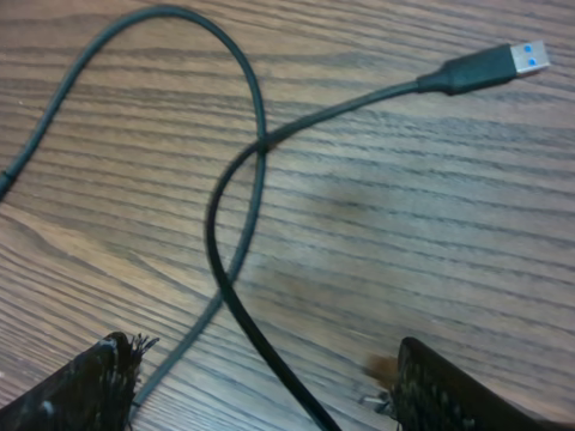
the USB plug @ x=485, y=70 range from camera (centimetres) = 16
